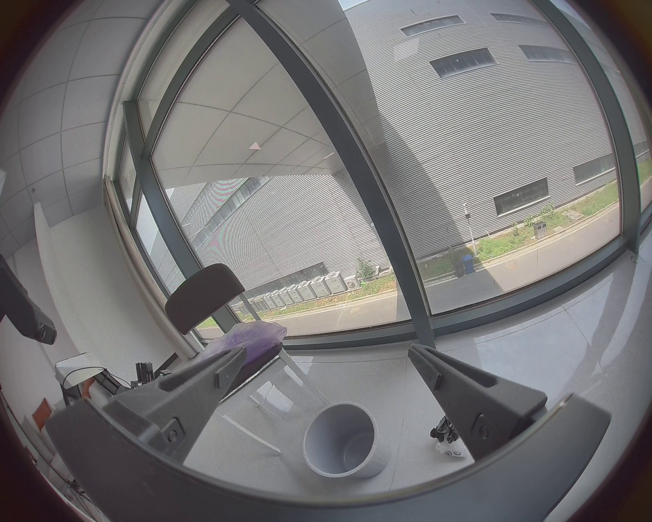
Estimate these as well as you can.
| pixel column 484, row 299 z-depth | 636 mm |
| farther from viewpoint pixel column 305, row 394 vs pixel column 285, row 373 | pixel column 285, row 373 |
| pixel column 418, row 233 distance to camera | 633 mm |
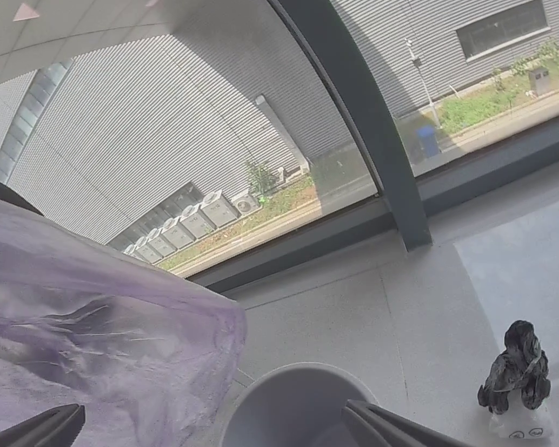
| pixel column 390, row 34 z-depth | 522 mm |
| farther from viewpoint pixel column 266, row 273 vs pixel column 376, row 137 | pixel column 266, row 273 |
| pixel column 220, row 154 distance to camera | 697 mm |
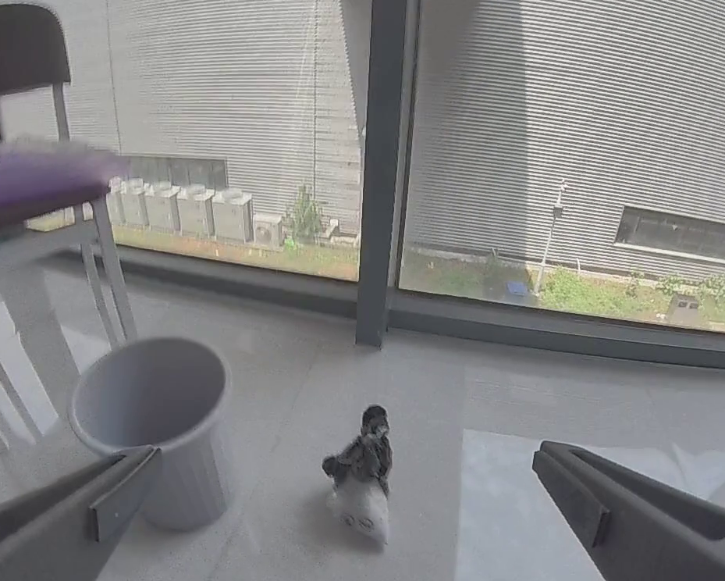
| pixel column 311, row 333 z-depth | 988 mm |
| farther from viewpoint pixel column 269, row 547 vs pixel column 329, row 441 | pixel column 329, row 441 |
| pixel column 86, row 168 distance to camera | 553 mm |
